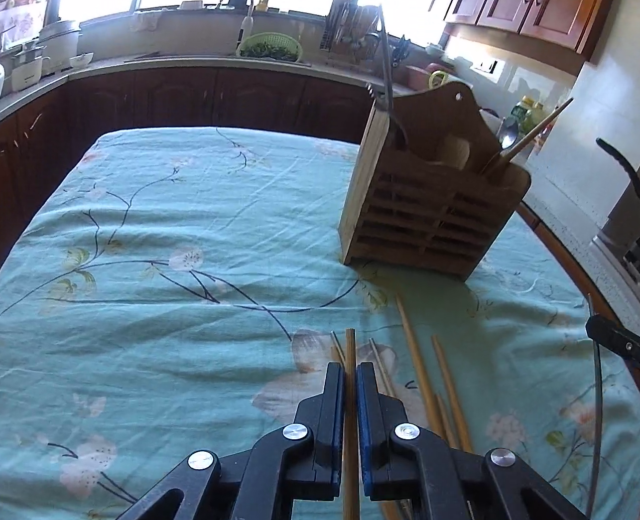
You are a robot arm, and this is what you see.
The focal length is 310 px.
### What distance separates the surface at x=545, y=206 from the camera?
About 47.4 cm.

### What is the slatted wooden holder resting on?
The blue floral cloth

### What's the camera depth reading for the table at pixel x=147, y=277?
Roughly 23.7 cm.

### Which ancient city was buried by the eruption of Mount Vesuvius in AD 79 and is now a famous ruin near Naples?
The city was Pompeii.

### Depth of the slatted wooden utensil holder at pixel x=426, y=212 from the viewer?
Roughly 26.7 cm.

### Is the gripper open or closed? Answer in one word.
Closed

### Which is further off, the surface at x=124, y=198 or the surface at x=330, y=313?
The surface at x=124, y=198 is the farther one.

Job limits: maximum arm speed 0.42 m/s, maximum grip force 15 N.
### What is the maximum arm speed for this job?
0.42 m/s

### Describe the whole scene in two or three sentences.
A black two-jaw gripper reaches over a surface covered with a light blue floral cloth, where several wooden sticks lie near a slatted wooden holder with utensils in it. Around it is a kitchen with dark wooden cabinets and a curved counter. A green basket and other kitchen items sit on the counter below bright windows.

